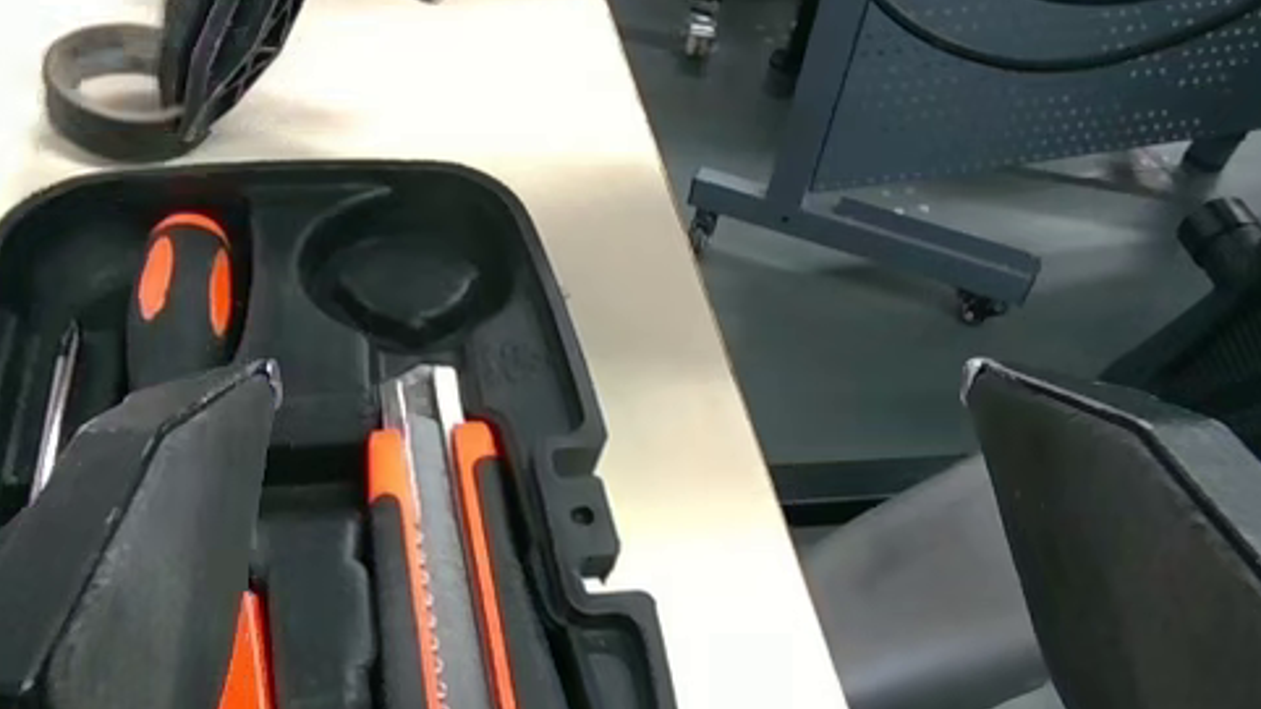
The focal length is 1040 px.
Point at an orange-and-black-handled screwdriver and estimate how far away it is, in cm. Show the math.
Position in the image: (184, 320)
Edges: (132, 300), (234, 300)
Apparent span = 234 - 132 = 102 px
True span ≈ 2.4 cm
Depth = focal length * true span / apparent span = 1040 * 2.4 / 102 = 24.5 cm
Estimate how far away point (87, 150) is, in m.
0.313
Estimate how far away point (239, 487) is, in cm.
9.3
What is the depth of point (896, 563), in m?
0.436
